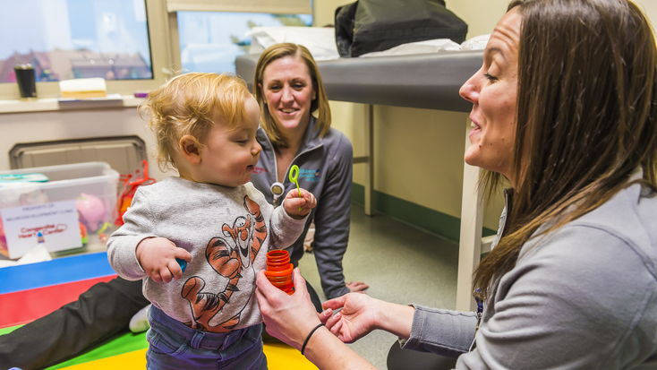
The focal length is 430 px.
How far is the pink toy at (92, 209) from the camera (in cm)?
197.8
